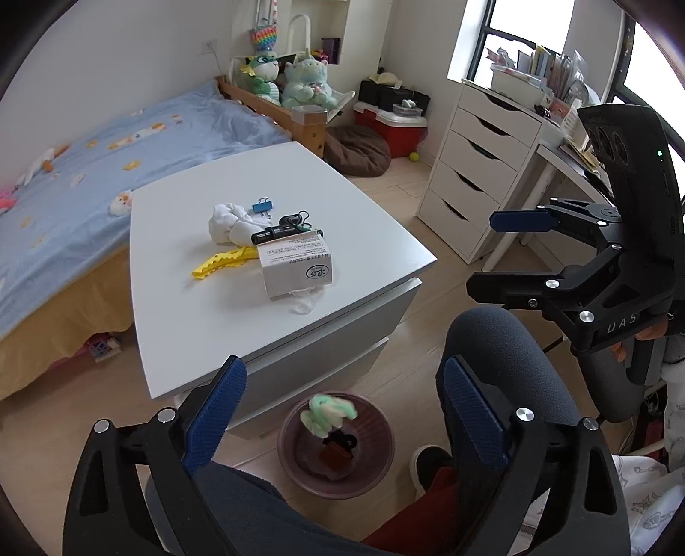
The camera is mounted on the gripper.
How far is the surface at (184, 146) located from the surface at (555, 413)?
99.0 cm.

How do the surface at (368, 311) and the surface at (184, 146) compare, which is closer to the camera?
The surface at (368, 311).

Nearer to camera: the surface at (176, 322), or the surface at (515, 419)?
The surface at (515, 419).

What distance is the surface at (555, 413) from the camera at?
18.4 cm.

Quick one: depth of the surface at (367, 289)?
27.3 cm.

